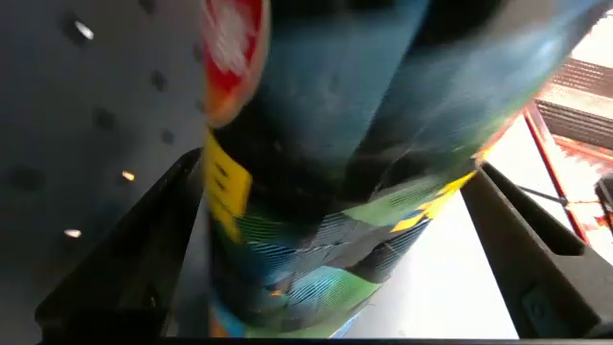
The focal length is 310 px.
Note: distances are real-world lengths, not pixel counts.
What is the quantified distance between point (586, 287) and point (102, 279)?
0.106m

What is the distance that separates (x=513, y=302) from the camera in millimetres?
88

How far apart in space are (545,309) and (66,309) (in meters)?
0.107

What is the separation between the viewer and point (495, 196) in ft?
0.309

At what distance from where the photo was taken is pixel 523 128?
381 millimetres

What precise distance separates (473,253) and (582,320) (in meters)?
0.176

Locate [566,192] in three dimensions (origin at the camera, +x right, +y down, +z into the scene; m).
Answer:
(0.259, 0.013, 0.309)

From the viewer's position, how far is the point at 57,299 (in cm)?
6.4

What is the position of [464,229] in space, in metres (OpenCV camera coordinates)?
(0.121, 0.039, 0.240)

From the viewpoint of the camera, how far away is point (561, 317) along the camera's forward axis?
0.071 metres

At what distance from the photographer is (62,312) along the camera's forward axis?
6.2cm

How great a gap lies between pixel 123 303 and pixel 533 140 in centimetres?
43.5

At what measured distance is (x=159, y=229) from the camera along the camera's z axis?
81mm

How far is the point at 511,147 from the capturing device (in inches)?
13.52

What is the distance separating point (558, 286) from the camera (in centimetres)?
7.2

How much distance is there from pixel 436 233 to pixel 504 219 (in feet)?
0.516

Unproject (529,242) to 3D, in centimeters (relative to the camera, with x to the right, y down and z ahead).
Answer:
(5.8, 1.7, 8.1)

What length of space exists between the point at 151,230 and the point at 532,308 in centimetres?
10.0
